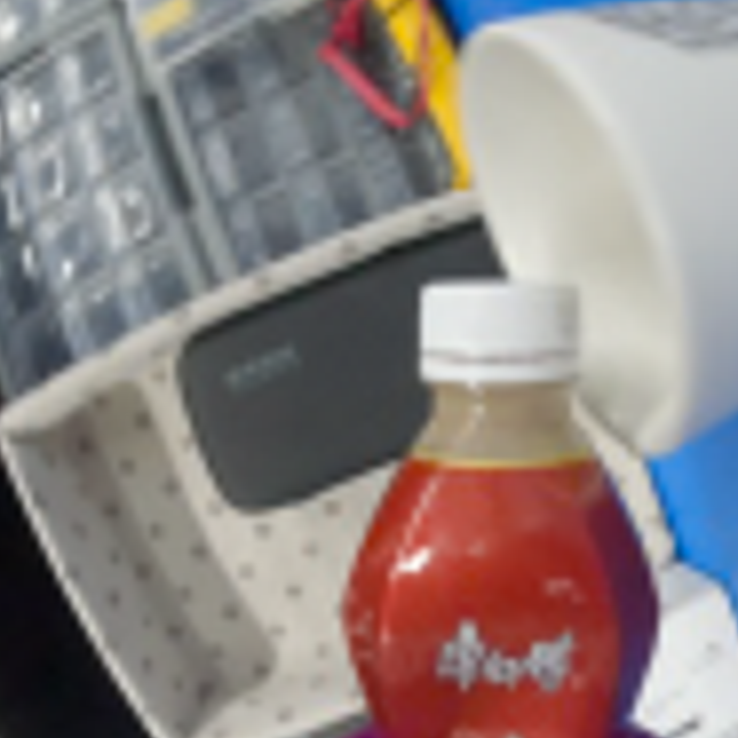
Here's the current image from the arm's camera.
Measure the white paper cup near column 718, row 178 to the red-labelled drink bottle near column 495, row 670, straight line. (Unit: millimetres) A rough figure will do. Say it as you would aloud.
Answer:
seventy-eight millimetres
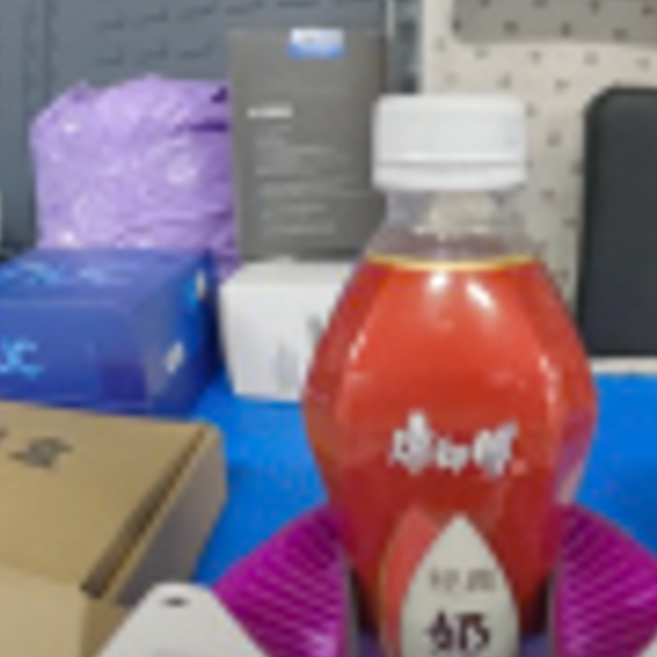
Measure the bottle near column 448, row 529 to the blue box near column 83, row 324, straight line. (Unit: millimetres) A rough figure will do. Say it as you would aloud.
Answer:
three hundred fifty-two millimetres
